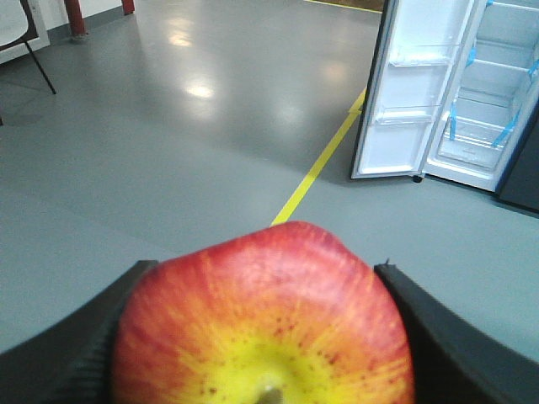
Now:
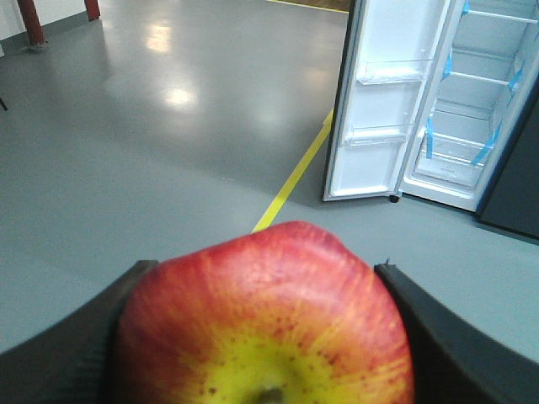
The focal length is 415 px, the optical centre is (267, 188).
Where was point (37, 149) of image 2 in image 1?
[84, 128]
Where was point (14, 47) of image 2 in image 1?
[58, 37]
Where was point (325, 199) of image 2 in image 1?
[353, 176]
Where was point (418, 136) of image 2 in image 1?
[443, 119]
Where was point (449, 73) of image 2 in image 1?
[473, 61]
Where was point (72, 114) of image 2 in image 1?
[114, 98]
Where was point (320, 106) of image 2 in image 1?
[345, 96]
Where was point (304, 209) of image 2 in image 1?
[333, 186]
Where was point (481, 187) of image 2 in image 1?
[500, 168]
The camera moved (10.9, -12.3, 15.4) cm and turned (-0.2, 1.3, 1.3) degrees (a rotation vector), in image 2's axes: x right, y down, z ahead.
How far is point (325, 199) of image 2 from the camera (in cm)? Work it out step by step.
In image 1: (353, 176)
Lens distortion: small
Corrected for the turn = (353, 176) rotated by (0.2, -1.3, -1.3) degrees = (343, 173)
Disparity in y = 173 - 199 = -26 px
Pixels from centre = 173 - 188 = -15 px
Depth = (focal length * move down - pixels from centre * move ahead) / disparity = (415 * (-12.3) - (-15) * 15.4) / (-26) = (-5104.5 - (-231)) / (-26) = -4873.5 / (-26) = 187.4 cm
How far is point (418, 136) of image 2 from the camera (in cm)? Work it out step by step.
In image 1: (443, 119)
Lens distortion: small
Corrected for the turn = (443, 119) rotated by (0.2, -1.3, -1.3) degrees = (430, 114)
Disparity in y = 114 - 136 = -22 px
Pixels from centre = 114 - 188 = -74 px
Depth = (focal length * move down - pixels from centre * move ahead) / disparity = (415 * (-12.3) - (-74) * 15.4) / (-22) = (-5104.5 - (-1139.6)) / (-22) = -3964.9 / (-22) = 180.2 cm
